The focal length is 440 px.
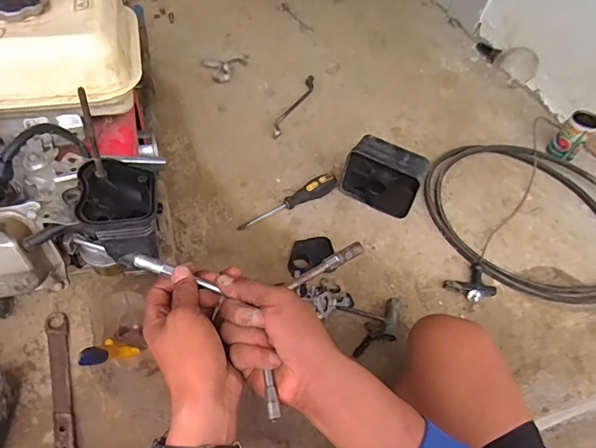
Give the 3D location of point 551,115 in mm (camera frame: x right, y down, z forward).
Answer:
(553, -234, 1063)

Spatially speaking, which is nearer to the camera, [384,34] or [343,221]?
[343,221]

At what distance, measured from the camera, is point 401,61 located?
1141mm

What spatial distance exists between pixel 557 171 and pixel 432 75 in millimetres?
349

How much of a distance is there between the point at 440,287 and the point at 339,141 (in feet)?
1.17

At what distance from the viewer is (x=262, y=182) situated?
33.32 inches

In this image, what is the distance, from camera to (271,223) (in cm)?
78.6

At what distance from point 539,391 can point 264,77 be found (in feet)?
2.66

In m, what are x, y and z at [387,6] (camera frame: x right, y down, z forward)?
(0.233, -0.584, 1.273)

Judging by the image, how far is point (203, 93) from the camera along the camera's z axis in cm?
97.5

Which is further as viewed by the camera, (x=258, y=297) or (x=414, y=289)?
(x=414, y=289)

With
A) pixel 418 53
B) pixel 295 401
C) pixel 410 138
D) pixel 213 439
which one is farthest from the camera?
pixel 418 53

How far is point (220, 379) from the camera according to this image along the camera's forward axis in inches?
13.06

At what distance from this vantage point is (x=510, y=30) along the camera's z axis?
1.15 metres

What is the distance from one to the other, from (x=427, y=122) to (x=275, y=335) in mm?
773

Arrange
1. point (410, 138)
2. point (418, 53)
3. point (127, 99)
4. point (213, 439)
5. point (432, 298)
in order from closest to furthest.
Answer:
point (213, 439), point (127, 99), point (432, 298), point (410, 138), point (418, 53)

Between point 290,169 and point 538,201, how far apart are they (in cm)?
48.0

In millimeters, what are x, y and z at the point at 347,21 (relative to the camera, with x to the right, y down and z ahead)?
(122, -523, 1209)

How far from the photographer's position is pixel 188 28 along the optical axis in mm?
1137

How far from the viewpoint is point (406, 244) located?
0.80m

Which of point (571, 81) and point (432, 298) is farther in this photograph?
point (571, 81)

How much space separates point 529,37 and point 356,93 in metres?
0.41

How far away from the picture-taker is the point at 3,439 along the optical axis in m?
0.51
